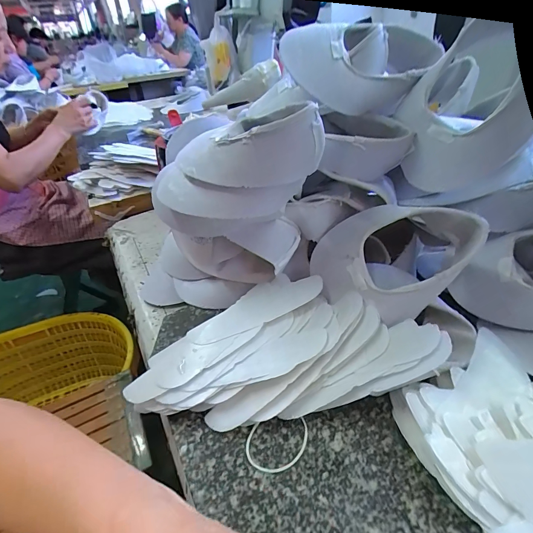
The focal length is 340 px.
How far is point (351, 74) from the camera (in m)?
0.35
